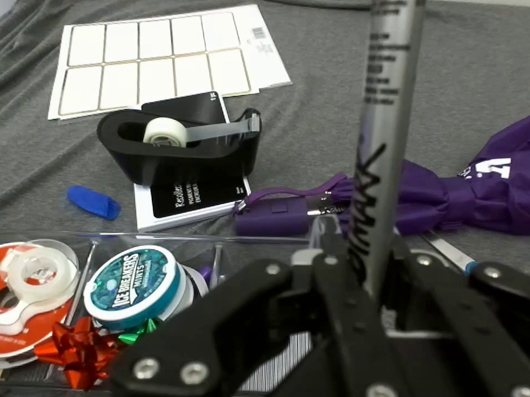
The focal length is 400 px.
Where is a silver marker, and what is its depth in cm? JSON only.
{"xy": [391, 53], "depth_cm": 11.0}
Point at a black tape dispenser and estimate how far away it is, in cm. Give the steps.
Location: (167, 153)
Edge pixels: (106, 148), (261, 132)
Apparent size = sqrt((261 - 106)^2 + (148 - 132)^2) = 156 px
Real size: about 14.9 cm
Distance from the camera = focal length * real size / apparent size = 400 * 14.9 / 156 = 38.2 cm
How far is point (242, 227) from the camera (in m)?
0.401
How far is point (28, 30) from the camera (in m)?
0.640
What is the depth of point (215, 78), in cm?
58.3
